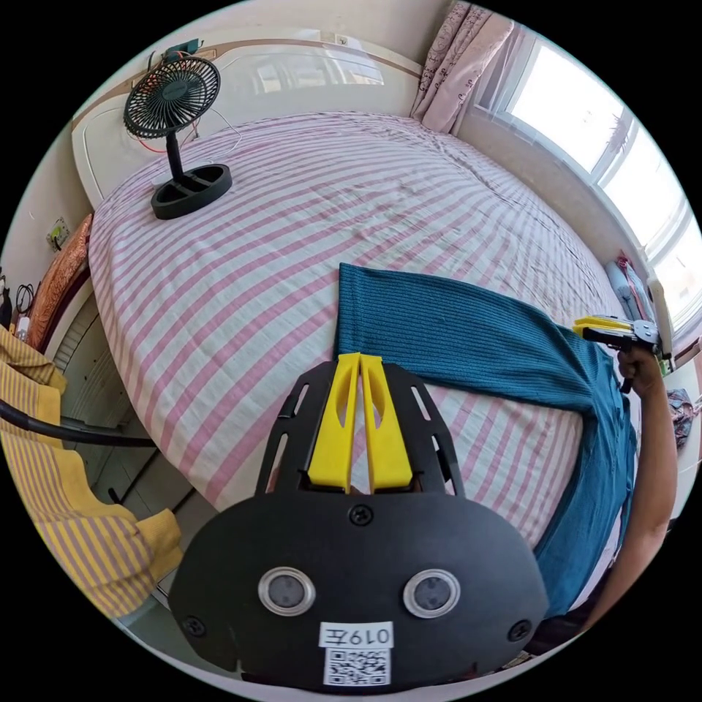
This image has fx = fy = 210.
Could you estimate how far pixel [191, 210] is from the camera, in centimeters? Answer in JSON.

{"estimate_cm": 29.5}

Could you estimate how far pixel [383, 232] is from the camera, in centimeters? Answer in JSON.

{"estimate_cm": 35.3}

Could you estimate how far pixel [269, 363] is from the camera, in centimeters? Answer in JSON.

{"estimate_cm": 22.1}

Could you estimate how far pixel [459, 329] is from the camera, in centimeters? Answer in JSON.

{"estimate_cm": 29.6}

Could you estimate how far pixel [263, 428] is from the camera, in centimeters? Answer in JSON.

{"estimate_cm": 19.5}

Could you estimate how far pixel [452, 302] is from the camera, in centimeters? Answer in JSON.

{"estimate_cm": 31.1}

